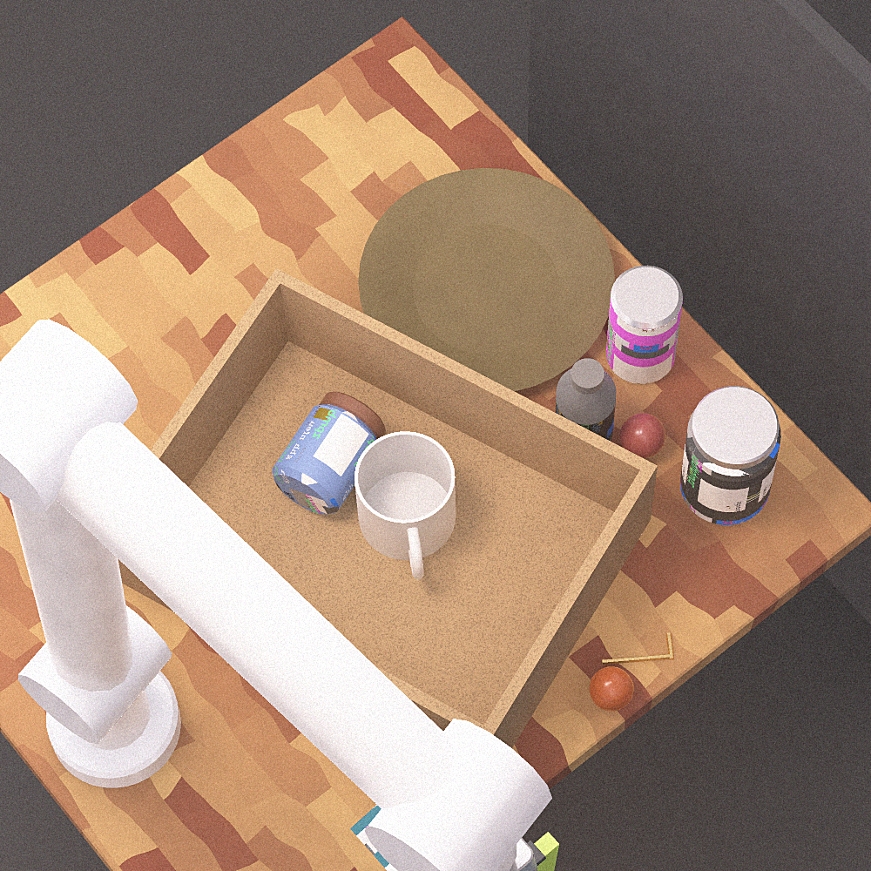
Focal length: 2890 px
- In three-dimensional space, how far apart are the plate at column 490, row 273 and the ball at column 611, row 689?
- About 0.45 m.
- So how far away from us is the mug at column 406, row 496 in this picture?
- About 2.69 m.
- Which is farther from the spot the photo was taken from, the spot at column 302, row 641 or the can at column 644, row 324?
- The can at column 644, row 324.
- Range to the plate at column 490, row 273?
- About 2.79 m.
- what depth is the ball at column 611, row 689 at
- About 2.57 m.
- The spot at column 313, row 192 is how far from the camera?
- About 2.84 m.
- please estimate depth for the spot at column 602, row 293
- About 2.76 m.
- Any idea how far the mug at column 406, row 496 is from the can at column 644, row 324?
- About 0.27 m.
